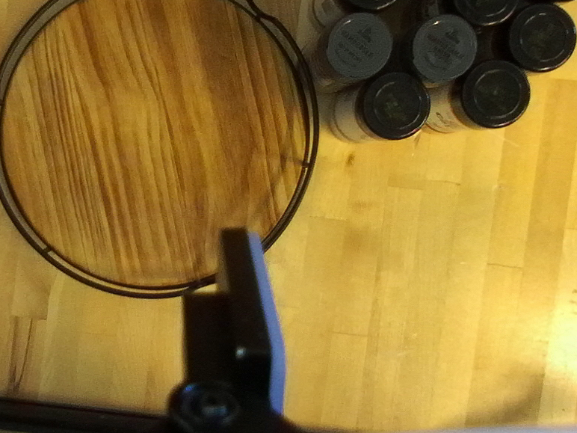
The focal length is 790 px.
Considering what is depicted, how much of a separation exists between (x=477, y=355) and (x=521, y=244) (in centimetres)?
9.4

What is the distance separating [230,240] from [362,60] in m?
0.390

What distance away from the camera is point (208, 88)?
22.87 inches

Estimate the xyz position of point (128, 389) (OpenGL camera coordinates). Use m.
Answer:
(-0.127, -0.138, -0.612)

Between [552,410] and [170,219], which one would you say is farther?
[552,410]

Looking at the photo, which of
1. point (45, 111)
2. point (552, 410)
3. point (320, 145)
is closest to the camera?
point (45, 111)

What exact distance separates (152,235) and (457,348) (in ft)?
0.843

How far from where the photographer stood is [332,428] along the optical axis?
2.096 feet

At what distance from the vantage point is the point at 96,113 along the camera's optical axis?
569 mm

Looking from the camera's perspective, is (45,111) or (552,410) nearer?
(45,111)

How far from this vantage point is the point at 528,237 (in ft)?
2.140

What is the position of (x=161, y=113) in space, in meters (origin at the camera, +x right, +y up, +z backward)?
(-0.095, 0.077, -0.576)

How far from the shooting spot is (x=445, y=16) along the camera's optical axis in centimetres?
51.4

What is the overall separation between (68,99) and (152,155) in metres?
0.075

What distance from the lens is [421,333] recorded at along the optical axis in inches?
25.38

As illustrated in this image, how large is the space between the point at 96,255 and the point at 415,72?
260mm

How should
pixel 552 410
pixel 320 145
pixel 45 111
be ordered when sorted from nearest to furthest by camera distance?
pixel 45 111
pixel 320 145
pixel 552 410

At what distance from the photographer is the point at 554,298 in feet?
2.161

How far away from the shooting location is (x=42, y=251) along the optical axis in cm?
57.0

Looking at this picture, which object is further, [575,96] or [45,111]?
[575,96]

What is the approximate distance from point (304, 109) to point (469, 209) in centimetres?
15.6

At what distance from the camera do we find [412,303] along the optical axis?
642 mm

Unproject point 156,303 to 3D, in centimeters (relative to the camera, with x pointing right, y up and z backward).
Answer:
(-10.4, -6.9, -60.9)
